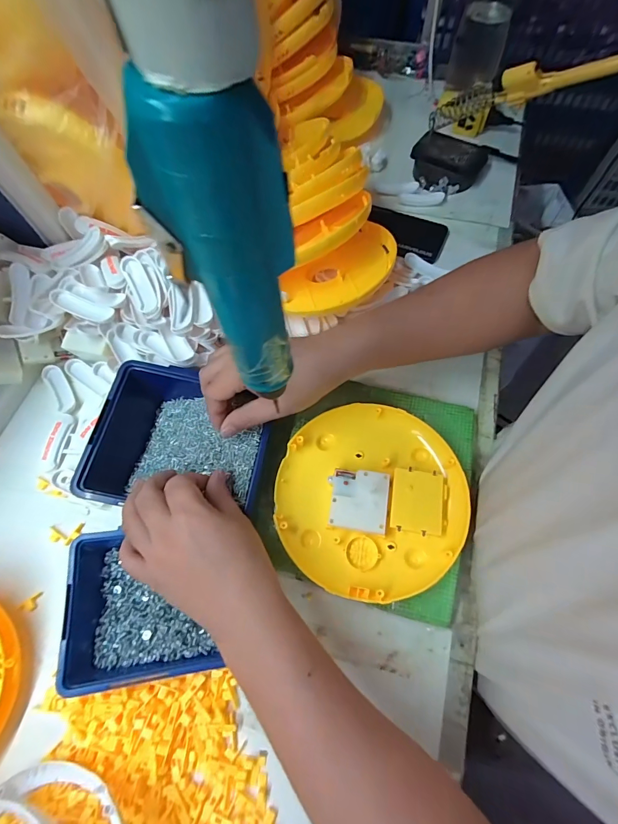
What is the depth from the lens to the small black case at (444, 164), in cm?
56.4
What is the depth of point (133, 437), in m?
0.346
